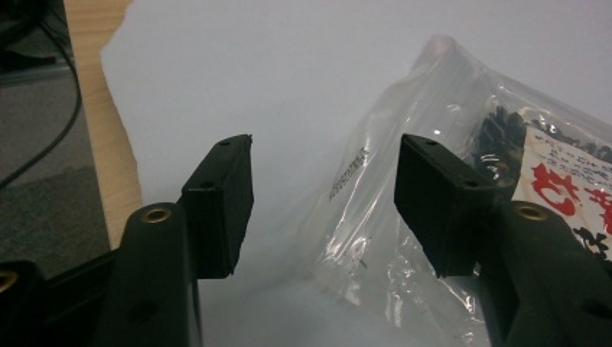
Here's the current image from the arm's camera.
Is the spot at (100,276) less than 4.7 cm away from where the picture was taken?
no
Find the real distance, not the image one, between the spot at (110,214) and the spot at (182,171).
I'd say 3.6 cm.
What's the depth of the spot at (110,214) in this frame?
Looks like 13.7 cm.
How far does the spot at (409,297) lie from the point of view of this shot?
12.6 cm from the camera.
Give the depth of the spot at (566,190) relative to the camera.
Its depth is about 14.9 cm.
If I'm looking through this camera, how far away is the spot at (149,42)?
About 18.3 cm from the camera.
